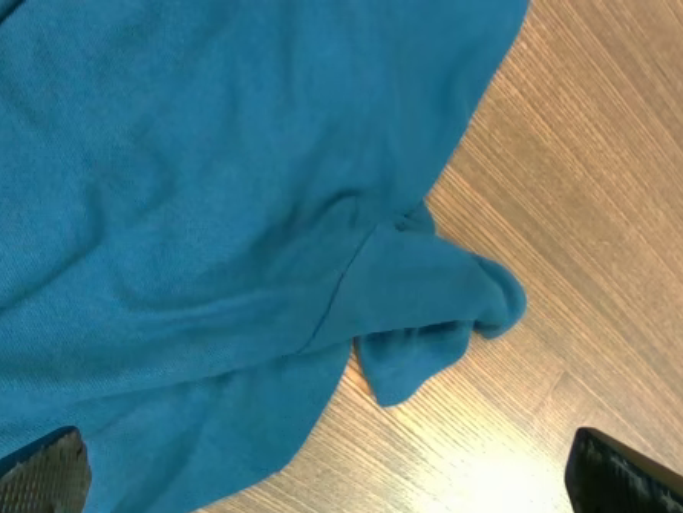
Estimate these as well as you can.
In this image, the dark fabric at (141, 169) sits on the gripper's left.
Aligning the fingers with the dark fabric, as seen in the wrist camera, takes a vertical move of 2.2 cm up.
The gripper's remaining advance to be level with the dark fabric is 13.4 cm.
